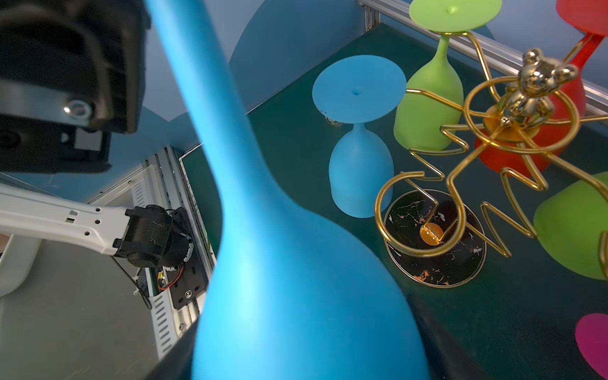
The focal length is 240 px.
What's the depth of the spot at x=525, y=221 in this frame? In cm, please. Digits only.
22
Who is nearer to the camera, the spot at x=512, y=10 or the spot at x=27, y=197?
spot at x=27, y=197
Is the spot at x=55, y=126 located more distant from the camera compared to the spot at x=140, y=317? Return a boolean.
false
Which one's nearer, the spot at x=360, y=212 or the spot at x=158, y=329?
spot at x=360, y=212
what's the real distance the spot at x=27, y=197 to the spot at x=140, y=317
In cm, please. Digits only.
28
